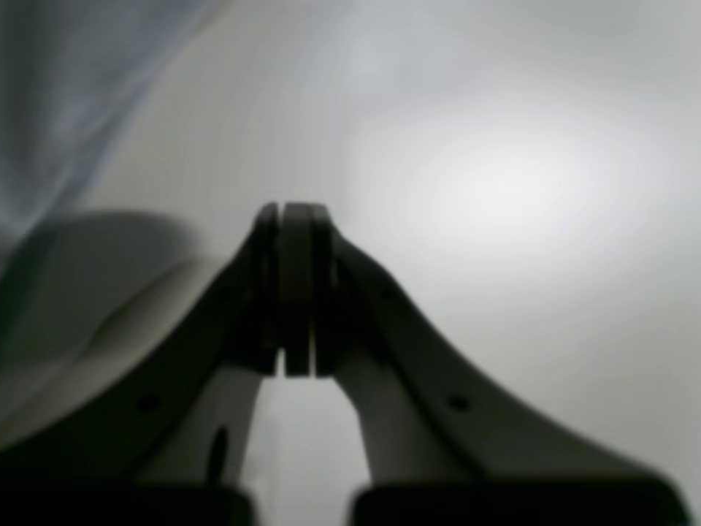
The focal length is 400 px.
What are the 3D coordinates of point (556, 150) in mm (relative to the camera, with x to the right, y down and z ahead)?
(79, -44, 164)

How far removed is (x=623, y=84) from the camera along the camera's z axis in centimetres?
17.2

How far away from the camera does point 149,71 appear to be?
10.9cm

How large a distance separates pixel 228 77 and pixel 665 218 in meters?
0.206

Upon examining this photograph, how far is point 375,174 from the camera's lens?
0.436 ft

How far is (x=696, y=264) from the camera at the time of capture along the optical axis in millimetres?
226

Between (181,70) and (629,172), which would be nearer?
(181,70)

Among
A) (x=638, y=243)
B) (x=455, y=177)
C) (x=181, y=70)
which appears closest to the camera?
(x=181, y=70)

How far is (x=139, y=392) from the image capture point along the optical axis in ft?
0.181

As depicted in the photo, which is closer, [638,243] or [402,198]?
[402,198]

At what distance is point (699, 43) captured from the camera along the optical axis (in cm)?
19.0

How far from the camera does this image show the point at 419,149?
13.8 centimetres

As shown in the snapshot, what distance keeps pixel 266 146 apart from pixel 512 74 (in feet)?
0.301

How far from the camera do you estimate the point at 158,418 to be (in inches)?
2.01

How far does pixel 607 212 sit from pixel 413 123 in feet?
0.341

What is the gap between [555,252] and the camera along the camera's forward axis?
0.175m

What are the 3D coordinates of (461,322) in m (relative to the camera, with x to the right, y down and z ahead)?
(0.042, 0.023, 0.161)

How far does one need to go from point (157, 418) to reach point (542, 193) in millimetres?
159

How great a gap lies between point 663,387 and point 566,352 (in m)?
0.088

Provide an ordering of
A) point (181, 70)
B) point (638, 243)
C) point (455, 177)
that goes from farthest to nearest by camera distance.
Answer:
1. point (638, 243)
2. point (455, 177)
3. point (181, 70)

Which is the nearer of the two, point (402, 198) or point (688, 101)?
point (402, 198)

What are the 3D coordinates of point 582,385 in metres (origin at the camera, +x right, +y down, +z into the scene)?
(0.109, 0.058, 0.203)

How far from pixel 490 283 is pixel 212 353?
12.6cm
